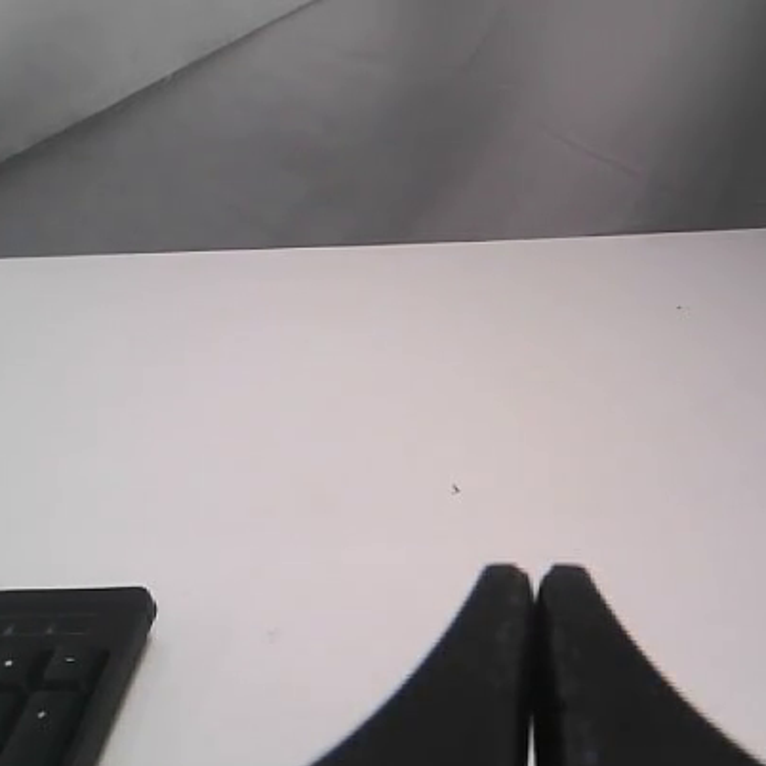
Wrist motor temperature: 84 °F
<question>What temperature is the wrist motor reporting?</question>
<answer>The wrist motor is reporting 84 °F.</answer>
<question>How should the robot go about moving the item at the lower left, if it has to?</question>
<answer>Grip its edge gently, avoiding the keys.</answer>
<question>gripper pushed 9 inches where it points... still short of the keyboard at column 0, row 734? Answer yes or no.</question>
<answer>No</answer>
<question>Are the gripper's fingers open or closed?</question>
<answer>The fingers are nearly closed, with just a thin gap between them.</answer>
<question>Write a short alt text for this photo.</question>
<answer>A black gripper over a mostly bare white surface, with the corner of a dark keyboard at the lower left and grey material behind.</answer>
